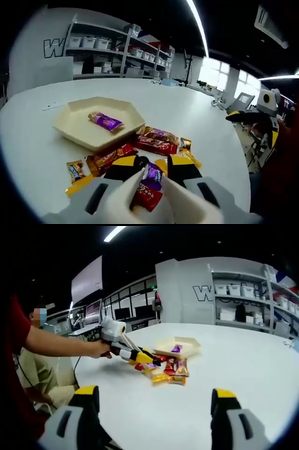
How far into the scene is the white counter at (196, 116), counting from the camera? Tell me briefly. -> Depth: 0.38 m.
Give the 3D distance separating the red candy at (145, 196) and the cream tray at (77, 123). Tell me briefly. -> Around 0.20 m, point to point.
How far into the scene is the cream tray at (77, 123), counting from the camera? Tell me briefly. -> 0.18 m or so.
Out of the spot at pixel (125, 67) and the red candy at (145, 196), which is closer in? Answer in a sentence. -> The red candy at (145, 196) is nearer.
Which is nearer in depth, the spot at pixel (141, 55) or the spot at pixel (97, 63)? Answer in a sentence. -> Pretty sure it's the spot at pixel (97, 63).
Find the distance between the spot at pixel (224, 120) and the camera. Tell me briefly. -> Looks like 0.43 m.
